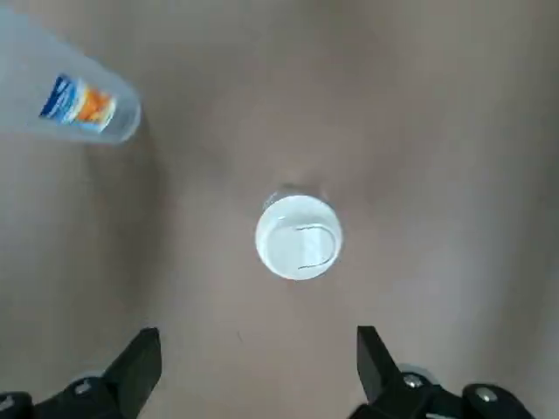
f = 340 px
> Can I get the width of the white cap near column 298, row 237 (meters)?
~0.056 metres
> camera to the white cap near column 298, row 237 distance pls
(Unit: meters)
~0.202 metres
